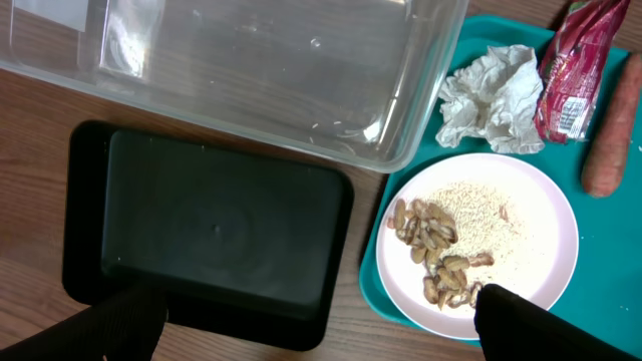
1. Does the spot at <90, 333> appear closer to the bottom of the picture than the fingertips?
Yes.
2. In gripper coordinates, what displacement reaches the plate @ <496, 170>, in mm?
163 to the right, 52 down, 206 forward
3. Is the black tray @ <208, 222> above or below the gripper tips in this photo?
Above.
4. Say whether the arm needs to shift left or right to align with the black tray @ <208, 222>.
left
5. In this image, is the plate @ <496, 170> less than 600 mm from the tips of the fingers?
Yes.
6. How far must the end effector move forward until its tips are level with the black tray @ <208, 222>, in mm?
220
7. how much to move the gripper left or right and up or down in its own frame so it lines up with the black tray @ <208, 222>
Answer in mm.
121 to the left, 118 down
